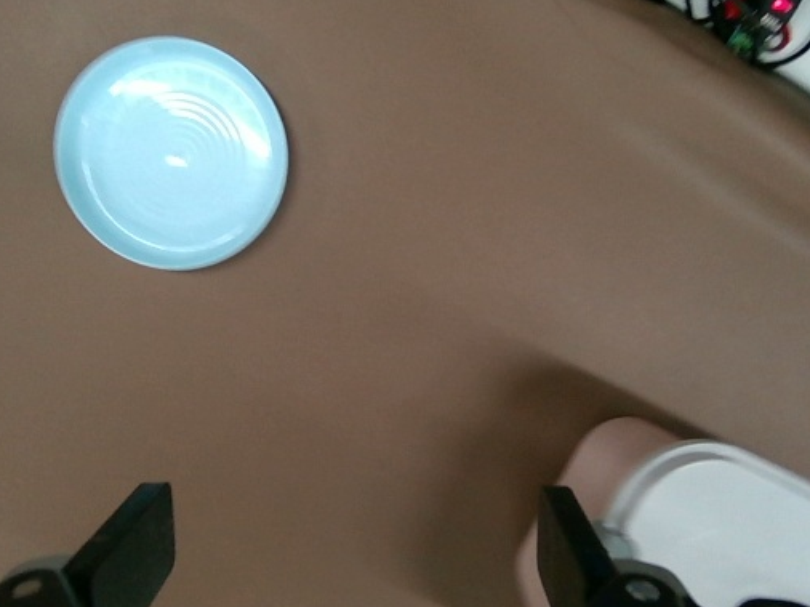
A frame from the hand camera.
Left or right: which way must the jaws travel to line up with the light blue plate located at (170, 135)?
left

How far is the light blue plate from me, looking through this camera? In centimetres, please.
51.2 centimeters

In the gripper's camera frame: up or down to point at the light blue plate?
up

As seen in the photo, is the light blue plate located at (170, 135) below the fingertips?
no

